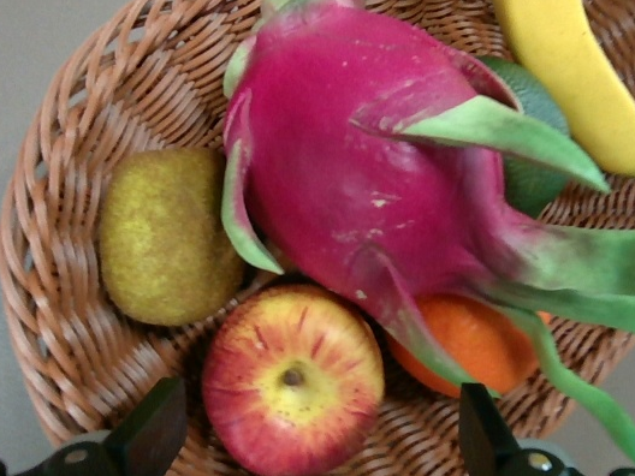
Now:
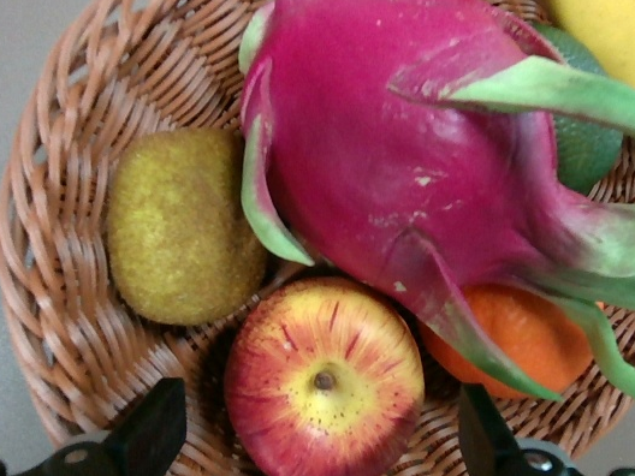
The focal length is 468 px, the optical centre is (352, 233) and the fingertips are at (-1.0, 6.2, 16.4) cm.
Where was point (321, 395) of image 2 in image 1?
[290, 390]
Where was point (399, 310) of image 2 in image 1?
[363, 315]
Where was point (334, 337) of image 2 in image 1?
[302, 338]
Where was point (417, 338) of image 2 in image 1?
[381, 340]
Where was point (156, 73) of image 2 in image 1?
[148, 97]
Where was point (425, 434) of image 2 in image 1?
[388, 430]
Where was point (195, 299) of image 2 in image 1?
[177, 302]
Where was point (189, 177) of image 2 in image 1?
[175, 192]
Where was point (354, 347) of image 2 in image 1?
[319, 348]
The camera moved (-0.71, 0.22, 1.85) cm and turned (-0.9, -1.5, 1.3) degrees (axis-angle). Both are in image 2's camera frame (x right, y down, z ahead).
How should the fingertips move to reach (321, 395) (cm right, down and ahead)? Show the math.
Match in image 1: (290, 390)
Lens distortion: small, but the point shifts too little to triangulate reliably
Estimated depth ~ 15.2 cm
Right of the camera = (x - centre x) * depth / focal length = (321 - 352) * 15.2 / 468 = -1.0 cm
Down from the camera = (y - centre y) * depth / focal length = (395 - 233) * 15.2 / 468 = 5.3 cm
From the fingertips = (right, down, depth) - fingertips = (-1.0, 5.3, 15.2) - (-1.0, 6.2, 16.4) = (0.0, -0.9, -1.2) cm
Is that point where the fingertips would close? maybe
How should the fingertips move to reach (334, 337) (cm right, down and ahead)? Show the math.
Match in image 1: (302, 338)
Lens distortion: small
Corrected for the turn = (302, 338) rotated by (0.9, 1.5, -1.3) degrees = (317, 331)
Shift in x = 317 - 334 = -17 px
Pixels from centre = 317 - 352 = -35 px
Depth = (focal length * move right - pixels from centre * move ahead) / shift = (468 * (-0.71) - (-35) * 1.85) / (-17) = (-332.28 - (-64.75)) / (-17) = -267.53 / (-17) = 15.7 cm
Right of the camera = (x - centre x) * depth / focal length = (334 - 352) * 15.7 / 468 = -0.6 cm
Down from the camera = (y - centre y) * depth / focal length = (337 - 233) * 15.7 / 468 = 3.5 cm
From the fingertips = (right, down, depth) - fingertips = (-0.6, 3.5, 15.7) - (-1.0, 6.2, 16.4) = (0.4, -2.7, -0.7) cm
Is that point where the fingertips would close? no
